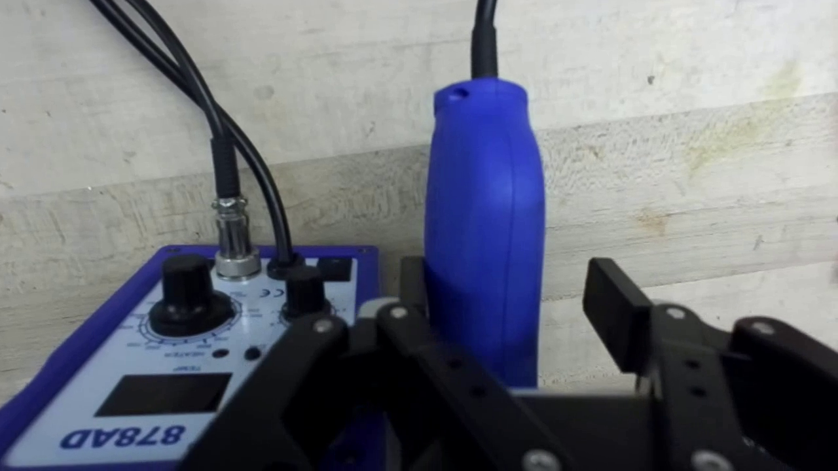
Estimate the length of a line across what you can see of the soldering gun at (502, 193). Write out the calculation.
Actual size ≈ 3.8 cm
Endpoints: (427, 191), (545, 195)
Size in pixels = √((545 - 427)² + (195 - 191)²) = 118 px
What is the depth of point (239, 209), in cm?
19.3
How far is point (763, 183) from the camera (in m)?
0.247
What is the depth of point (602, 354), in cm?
27.8
